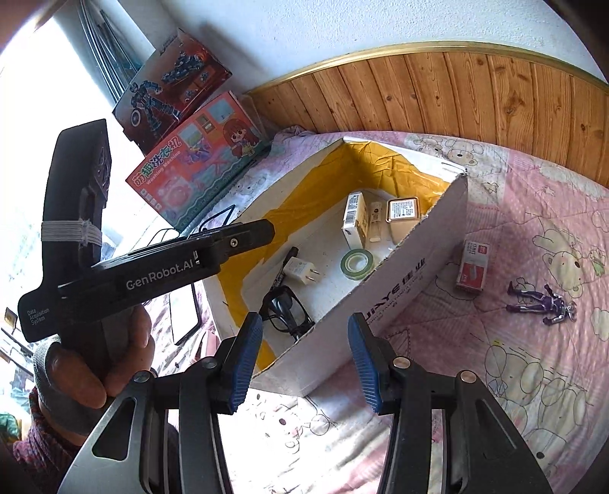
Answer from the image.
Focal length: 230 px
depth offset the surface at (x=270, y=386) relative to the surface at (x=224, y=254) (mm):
64
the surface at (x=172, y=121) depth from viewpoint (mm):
621
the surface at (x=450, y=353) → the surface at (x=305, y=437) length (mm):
192
